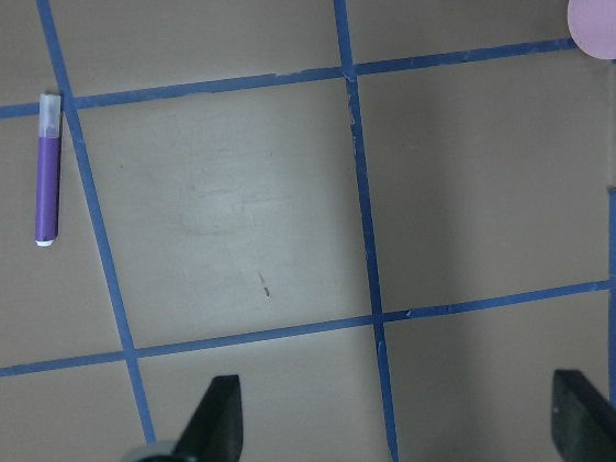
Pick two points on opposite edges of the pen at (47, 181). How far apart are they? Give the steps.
Physical size ≈ 13.2 cm
Edges: (45, 246), (50, 95)
Size in the image = √((50 - 45)² + (246 - 95)²) = 151 px
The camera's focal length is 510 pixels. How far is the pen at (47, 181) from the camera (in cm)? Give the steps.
Depth = focal length · physical size / size in the image = 510 · 13.2 / 151 = 44.6 cm
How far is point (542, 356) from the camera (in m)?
0.527
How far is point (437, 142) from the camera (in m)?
0.466
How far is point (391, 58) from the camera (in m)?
0.445
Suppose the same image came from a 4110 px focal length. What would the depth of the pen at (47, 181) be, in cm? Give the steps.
Depth = focal length · physical size / size in the image = 4110 · 13.2 / 151 = 359.3 cm
